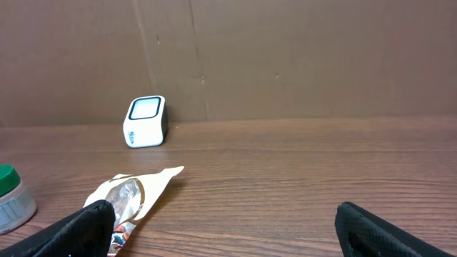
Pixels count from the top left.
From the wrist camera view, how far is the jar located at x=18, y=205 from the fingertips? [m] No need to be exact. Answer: That's about 0.41 meters.
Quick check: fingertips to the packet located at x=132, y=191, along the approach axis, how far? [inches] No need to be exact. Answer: Approximately 8 inches.
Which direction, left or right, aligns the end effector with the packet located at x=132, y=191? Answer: left
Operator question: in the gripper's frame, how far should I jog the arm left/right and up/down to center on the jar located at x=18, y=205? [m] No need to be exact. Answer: The alignment correction needed for the jar located at x=18, y=205 in the tool frame is 0.31 meters left and 0.18 meters down.
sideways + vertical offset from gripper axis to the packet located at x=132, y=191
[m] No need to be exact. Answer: The gripper should go 0.14 meters left and 0.15 meters down.
